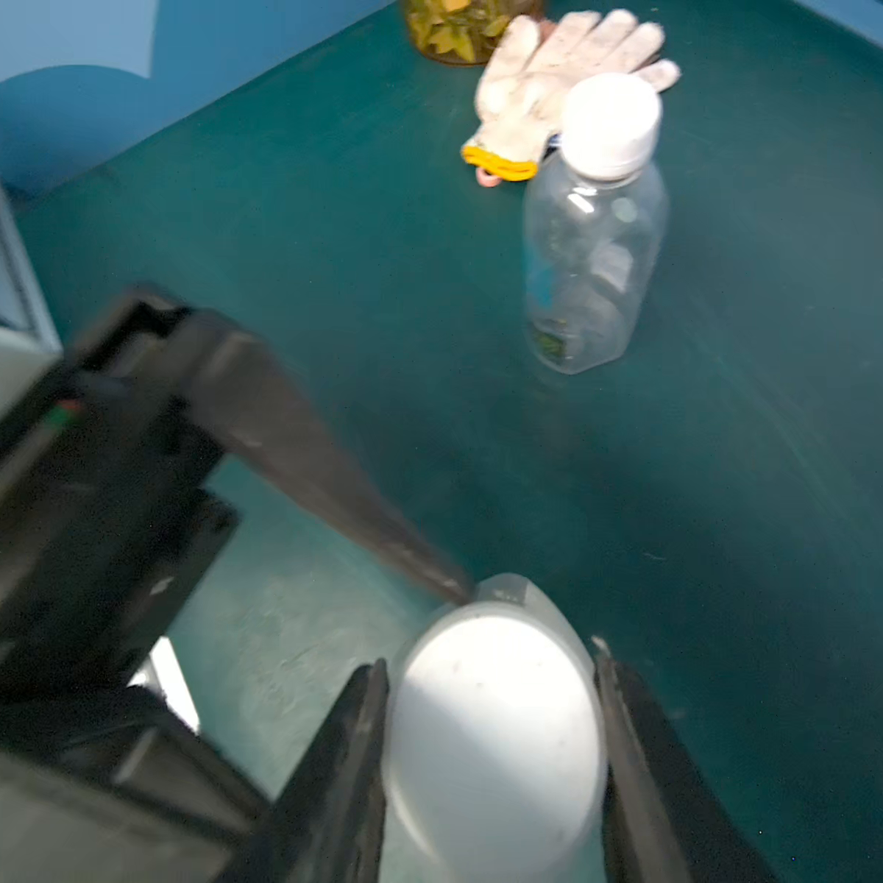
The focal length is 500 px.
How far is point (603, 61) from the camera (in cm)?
44.8
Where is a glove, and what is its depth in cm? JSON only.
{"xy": [530, 75], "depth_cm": 43.4}
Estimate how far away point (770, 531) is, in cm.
29.4
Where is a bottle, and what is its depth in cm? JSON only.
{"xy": [594, 200], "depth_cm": 22.1}
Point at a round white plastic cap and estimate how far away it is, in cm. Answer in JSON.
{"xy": [496, 743], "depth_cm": 8.3}
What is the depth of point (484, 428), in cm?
33.2
